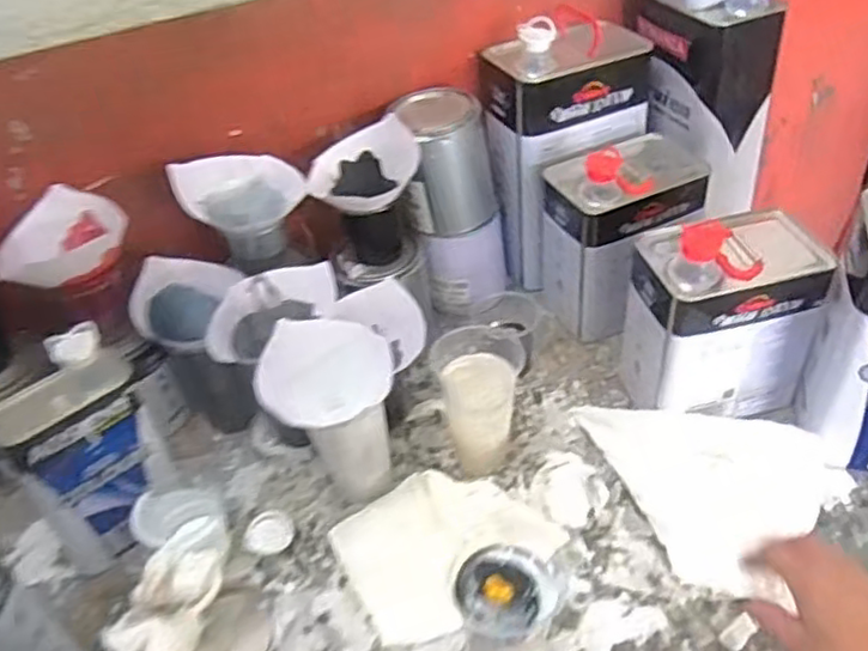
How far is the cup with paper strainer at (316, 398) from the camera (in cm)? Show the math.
Edges: (348, 320), (348, 499)
True size ≈ 17.3 cm
Size in pixels = 499 - 320 = 179 px
Focal length ≈ 770 px
Distance from the camera = focal length × true size / size in pixels = 770 × 17.3 / 179 = 74.4 cm
